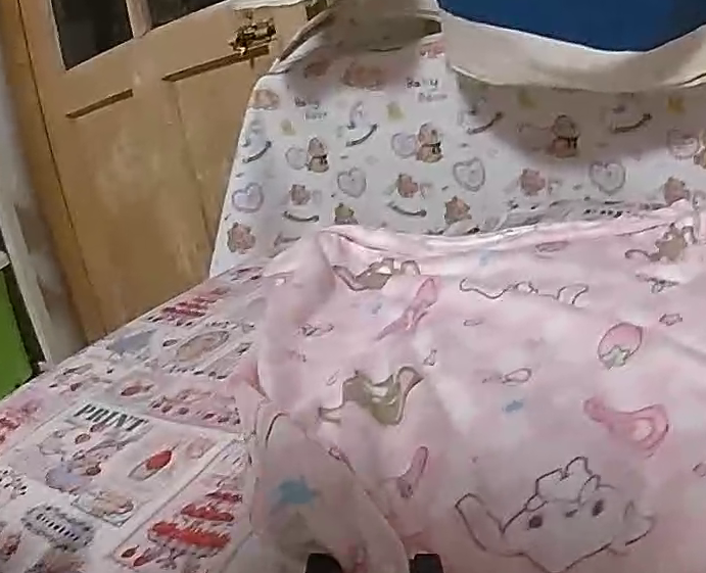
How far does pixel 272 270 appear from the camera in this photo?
0.408 m

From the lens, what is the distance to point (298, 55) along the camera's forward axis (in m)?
0.679

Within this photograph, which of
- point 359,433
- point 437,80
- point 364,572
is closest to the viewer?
point 364,572

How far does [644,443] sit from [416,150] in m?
0.460

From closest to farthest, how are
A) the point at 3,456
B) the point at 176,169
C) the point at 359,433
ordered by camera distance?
the point at 359,433
the point at 3,456
the point at 176,169

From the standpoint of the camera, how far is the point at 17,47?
3.664 feet

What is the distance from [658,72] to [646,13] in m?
0.044

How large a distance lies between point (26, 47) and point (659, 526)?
1.374 m

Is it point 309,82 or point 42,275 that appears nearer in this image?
point 309,82

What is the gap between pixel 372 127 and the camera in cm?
60.6

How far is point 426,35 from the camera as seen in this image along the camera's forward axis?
1.855ft

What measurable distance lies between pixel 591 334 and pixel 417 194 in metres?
0.385

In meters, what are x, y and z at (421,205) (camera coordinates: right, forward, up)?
(0.066, 0.610, 0.080)

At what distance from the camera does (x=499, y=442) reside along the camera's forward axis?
180 mm

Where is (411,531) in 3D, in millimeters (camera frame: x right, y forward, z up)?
(15, 151, -62)

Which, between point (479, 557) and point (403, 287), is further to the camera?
point (403, 287)

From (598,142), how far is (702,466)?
0.398 m

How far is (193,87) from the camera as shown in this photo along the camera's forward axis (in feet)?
3.132

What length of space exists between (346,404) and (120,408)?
134mm

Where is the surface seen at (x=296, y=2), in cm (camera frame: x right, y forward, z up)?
(-4.8, 49.6, 24.4)

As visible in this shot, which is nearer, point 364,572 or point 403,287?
point 364,572

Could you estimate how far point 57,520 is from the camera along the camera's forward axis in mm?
210

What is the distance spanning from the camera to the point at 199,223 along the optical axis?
1.060 metres
